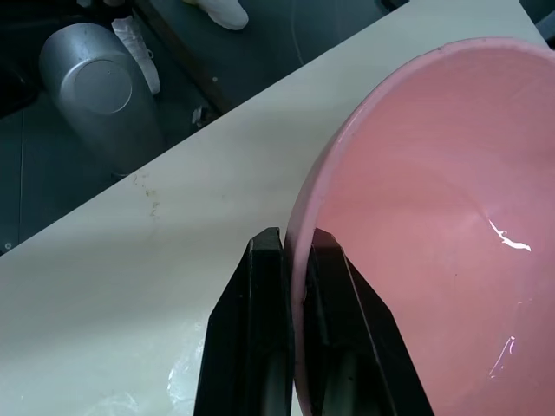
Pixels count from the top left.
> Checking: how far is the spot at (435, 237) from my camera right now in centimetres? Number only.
14.5
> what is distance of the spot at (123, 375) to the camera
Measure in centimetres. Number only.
23.7
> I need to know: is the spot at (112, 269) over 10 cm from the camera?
yes
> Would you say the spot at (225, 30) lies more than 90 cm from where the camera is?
yes
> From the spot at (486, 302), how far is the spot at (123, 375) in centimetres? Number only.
23.0
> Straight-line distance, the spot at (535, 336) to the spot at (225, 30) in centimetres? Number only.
121.6
